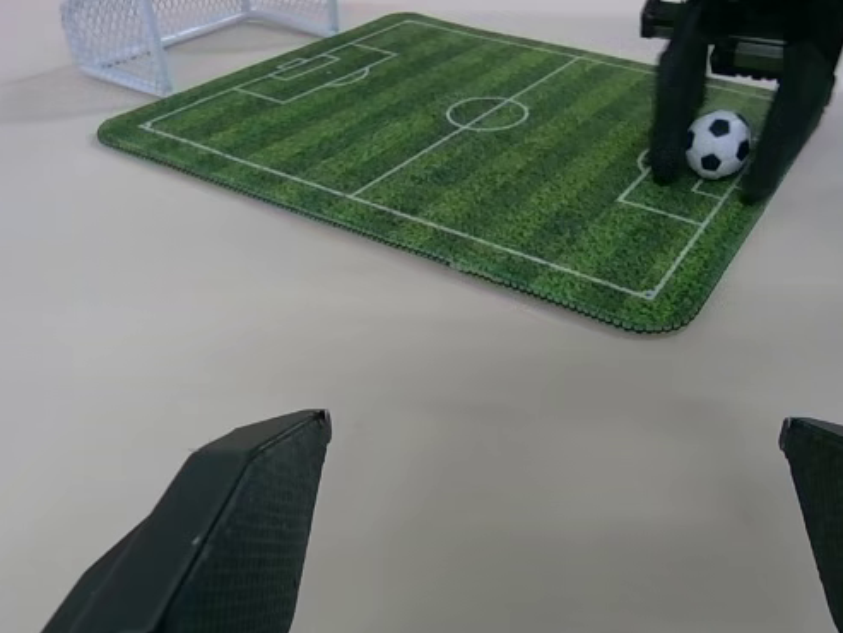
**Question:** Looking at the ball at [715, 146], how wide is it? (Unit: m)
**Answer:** 0.022m

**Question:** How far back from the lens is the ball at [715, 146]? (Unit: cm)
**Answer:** 22.7cm

